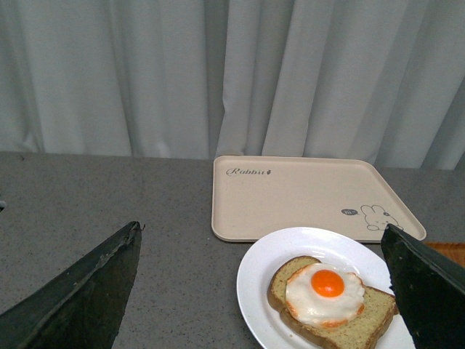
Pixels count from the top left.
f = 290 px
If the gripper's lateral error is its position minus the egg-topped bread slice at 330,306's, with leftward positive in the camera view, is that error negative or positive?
Positive

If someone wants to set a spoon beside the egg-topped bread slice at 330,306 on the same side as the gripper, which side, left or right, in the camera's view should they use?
Left

